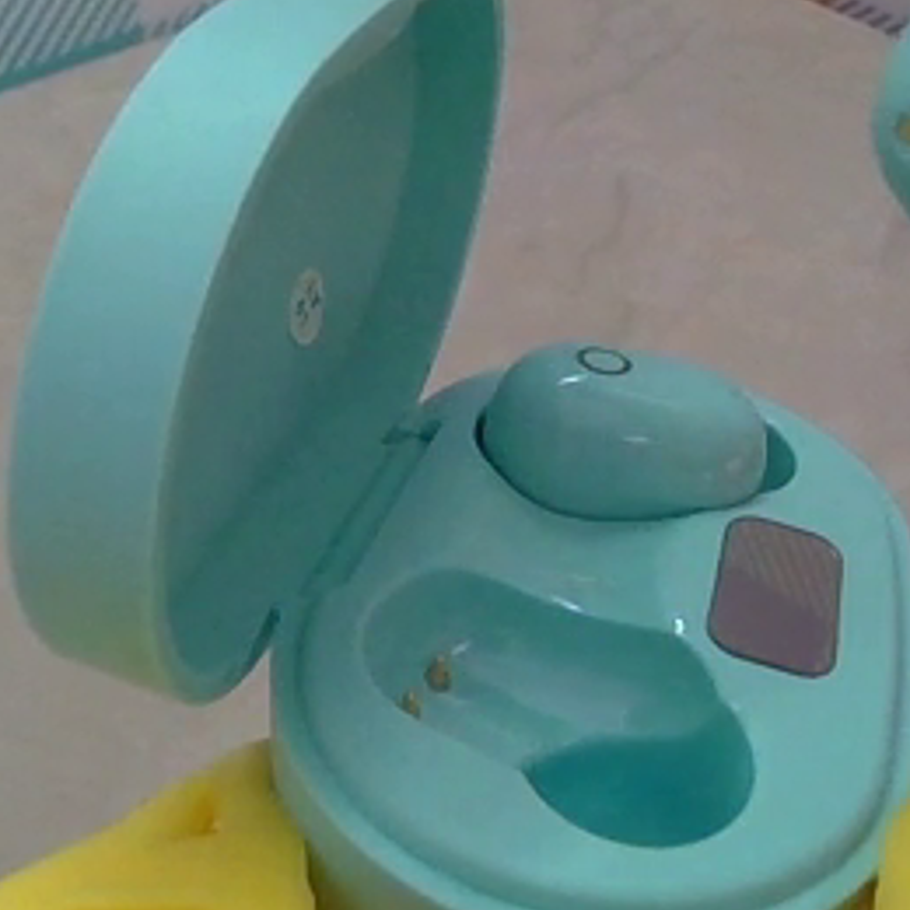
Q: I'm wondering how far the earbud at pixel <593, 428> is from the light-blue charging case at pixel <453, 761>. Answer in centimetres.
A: 2.9cm
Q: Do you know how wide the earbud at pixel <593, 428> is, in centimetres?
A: 1.3cm
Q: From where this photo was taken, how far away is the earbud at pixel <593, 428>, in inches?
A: 3.8in
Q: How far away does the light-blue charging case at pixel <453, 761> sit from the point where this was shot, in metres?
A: 0.074m
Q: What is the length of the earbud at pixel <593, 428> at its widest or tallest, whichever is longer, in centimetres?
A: 2.1cm
